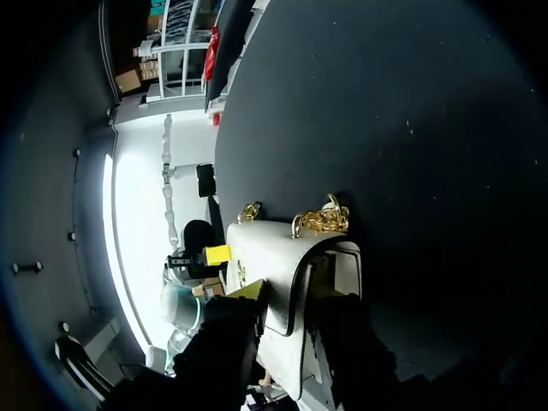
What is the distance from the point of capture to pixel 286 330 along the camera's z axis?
87 mm

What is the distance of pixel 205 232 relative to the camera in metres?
0.339

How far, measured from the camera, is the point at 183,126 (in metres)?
2.784

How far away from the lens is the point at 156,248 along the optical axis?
90.29 inches

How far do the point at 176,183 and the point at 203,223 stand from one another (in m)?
2.814

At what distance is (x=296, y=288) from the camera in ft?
0.294

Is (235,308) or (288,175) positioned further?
(288,175)

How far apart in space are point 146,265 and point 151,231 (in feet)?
1.798

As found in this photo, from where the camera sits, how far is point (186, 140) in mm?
2780

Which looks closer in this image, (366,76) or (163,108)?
(366,76)

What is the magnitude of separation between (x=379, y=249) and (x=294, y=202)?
0.099 m

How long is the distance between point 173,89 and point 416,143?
13.684 feet

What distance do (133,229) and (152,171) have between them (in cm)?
102.7

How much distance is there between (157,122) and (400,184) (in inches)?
152.15

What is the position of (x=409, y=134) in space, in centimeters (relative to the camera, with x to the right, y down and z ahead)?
(6.2, -3.9, 6.7)

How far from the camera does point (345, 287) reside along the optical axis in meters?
0.102

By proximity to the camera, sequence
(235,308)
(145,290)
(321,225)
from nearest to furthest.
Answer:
1. (235,308)
2. (321,225)
3. (145,290)

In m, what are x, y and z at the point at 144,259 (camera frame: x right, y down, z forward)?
(-2.210, 0.740, 2.164)

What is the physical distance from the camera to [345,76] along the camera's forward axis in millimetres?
91

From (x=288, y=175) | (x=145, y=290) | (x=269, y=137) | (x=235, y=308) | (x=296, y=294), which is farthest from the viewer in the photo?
(x=145, y=290)

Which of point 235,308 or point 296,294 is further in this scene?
point 296,294

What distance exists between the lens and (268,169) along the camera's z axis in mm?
220

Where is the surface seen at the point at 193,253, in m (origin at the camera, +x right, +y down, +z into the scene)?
(-0.171, 0.075, 0.304)
